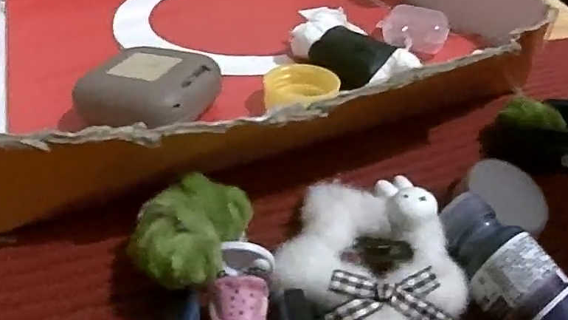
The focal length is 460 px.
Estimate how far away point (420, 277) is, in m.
0.125
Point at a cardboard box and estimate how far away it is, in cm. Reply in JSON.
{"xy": [164, 149], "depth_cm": 12.6}
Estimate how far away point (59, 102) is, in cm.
18.1
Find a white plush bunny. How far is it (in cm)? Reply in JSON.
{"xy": [378, 267], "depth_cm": 12.9}
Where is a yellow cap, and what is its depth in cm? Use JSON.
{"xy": [300, 83], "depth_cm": 18.0}
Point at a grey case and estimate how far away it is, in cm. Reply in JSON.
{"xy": [149, 86], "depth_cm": 14.9}
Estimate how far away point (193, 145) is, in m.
0.128
